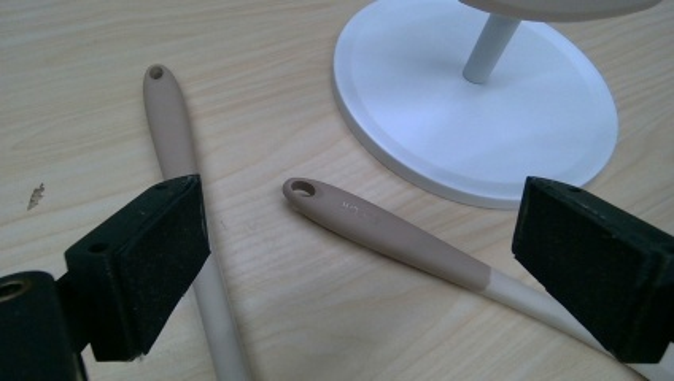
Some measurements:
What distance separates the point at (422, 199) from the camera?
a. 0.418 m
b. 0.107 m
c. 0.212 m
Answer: c. 0.212 m
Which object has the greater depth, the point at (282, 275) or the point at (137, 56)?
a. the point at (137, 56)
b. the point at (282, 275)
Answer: a. the point at (137, 56)
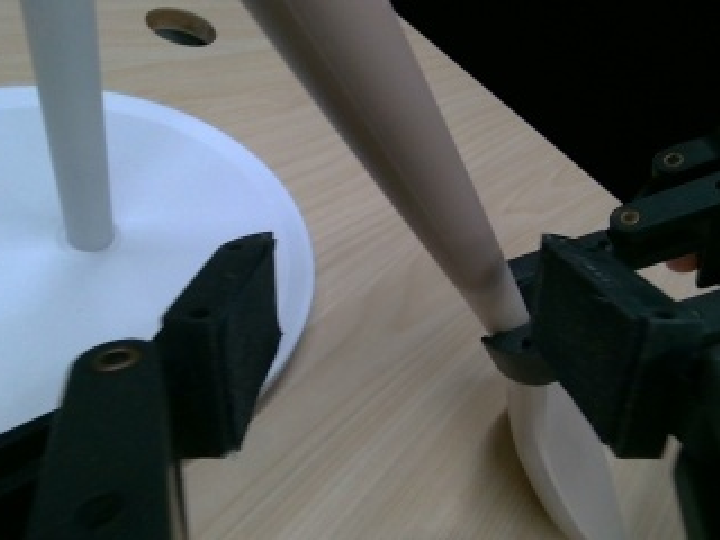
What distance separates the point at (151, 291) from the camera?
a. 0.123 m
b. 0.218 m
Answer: b. 0.218 m
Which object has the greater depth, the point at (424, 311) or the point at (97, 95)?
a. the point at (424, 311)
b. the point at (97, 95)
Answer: a. the point at (424, 311)
